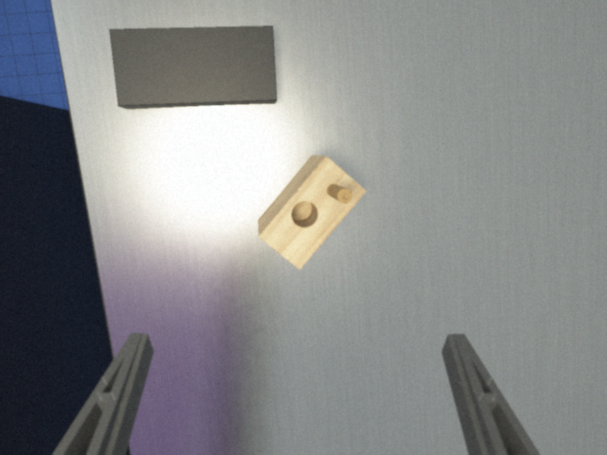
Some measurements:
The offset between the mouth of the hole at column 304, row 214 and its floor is 1.4 in.
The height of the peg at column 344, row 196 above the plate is 1.6 in.
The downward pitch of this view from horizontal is 79°.
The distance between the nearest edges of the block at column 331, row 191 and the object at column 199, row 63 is 2.0 in.
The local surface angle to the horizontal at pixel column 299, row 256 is 0°.
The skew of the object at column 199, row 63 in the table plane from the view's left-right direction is 3°.
